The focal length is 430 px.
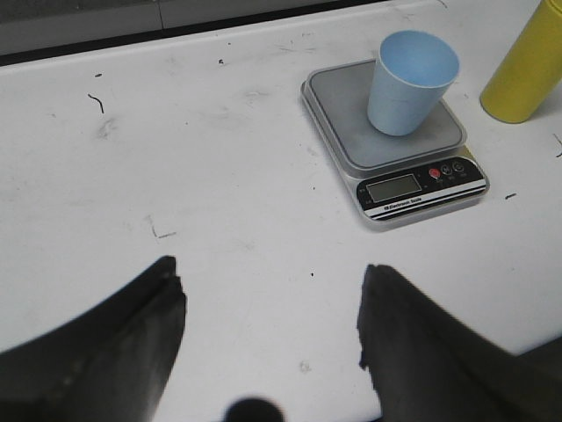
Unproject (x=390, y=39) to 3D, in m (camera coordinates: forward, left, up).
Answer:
(0.410, -0.103, 0.144)

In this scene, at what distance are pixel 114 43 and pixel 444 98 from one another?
0.422 m

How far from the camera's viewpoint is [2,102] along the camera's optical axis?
484 mm

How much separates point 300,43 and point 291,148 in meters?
0.178

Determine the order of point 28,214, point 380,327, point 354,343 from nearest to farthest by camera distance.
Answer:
point 380,327, point 354,343, point 28,214

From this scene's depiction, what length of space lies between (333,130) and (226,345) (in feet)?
0.770

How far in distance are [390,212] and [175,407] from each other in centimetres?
25.4

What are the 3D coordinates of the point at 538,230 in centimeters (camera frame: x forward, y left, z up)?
(44.7, -26.5, -4.0)

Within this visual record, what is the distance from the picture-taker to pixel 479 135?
0.514 m

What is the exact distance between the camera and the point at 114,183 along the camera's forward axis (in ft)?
1.441

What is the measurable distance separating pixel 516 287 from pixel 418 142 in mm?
167

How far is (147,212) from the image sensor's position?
42.4cm

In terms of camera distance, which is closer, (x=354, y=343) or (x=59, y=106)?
(x=354, y=343)

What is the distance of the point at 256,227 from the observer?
0.425 metres

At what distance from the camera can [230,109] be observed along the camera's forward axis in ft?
1.657

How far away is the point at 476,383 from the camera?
0.068 metres

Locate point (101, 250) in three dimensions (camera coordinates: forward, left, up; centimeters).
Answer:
(40.0, 16.6, -5.4)

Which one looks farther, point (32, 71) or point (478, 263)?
point (32, 71)

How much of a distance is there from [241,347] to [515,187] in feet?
1.110

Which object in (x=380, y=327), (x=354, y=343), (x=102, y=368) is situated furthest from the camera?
(x=354, y=343)

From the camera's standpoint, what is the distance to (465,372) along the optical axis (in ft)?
0.233

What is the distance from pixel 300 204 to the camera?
17.40 inches

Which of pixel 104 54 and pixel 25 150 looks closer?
pixel 25 150
